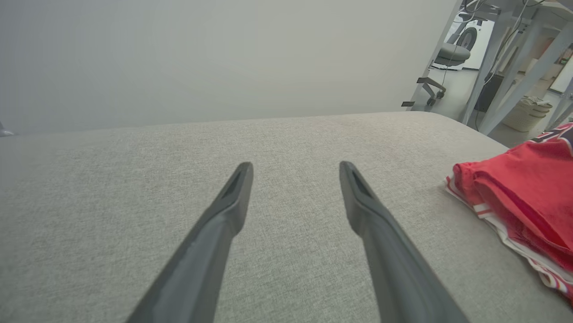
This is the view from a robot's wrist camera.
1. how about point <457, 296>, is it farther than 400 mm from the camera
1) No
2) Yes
1
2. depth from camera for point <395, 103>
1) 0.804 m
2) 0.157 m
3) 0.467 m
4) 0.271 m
1
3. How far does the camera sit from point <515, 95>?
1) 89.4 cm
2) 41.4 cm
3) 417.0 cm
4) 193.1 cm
1
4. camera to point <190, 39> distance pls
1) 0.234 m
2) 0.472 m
2
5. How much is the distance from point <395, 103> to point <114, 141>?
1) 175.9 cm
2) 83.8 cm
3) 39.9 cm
2
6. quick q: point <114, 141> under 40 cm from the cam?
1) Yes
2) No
1
